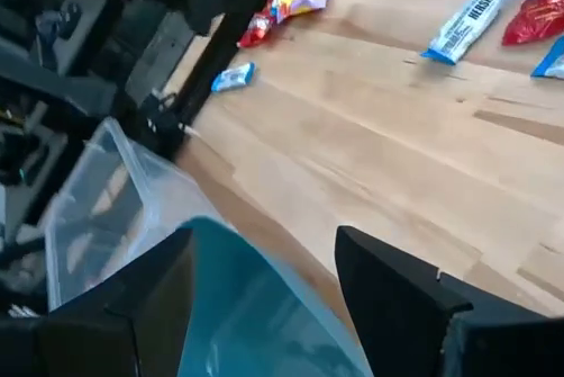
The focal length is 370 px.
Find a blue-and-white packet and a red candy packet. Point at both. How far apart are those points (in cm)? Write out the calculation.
Blue-and-white packet: pixel (443, 44), depth ≈ 32.6 cm
Red candy packet: pixel (555, 10), depth ≈ 26.8 cm
Offset in the image plane ≈ 5.0 cm
Depth offset = 32.6 - 26.8 = 5.8 cm
Total distance = √(offset in the image plane² + depth offset²) = √(5.0² + 5.8²) = 7.7 cm
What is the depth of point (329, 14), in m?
0.476
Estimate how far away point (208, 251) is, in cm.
35.5
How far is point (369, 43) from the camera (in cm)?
41.1
